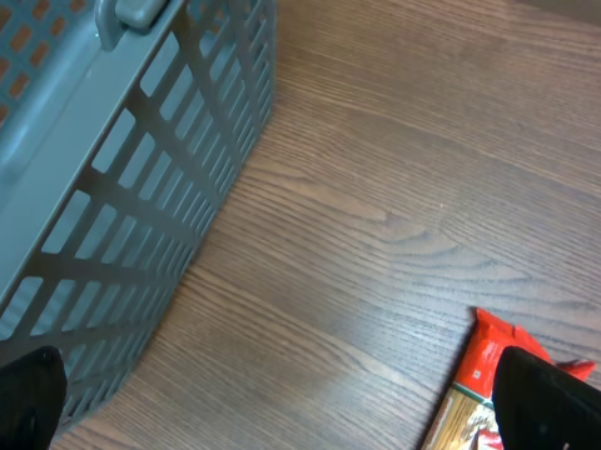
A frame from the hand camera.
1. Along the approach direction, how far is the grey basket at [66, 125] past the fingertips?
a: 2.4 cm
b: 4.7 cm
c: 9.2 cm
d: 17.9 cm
b
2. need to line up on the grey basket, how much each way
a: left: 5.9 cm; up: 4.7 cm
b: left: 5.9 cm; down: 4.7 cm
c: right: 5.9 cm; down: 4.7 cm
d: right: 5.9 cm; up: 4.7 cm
a
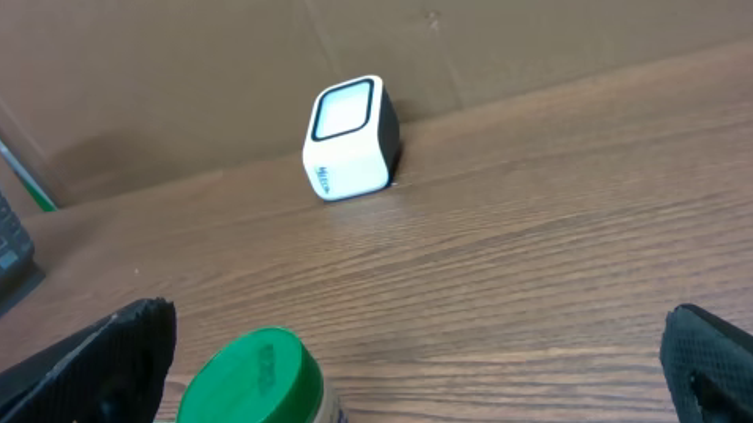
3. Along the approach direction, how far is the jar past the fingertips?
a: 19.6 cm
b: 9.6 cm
b
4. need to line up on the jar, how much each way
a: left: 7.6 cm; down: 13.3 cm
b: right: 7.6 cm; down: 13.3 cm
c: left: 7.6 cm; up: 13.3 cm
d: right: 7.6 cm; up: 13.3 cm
a
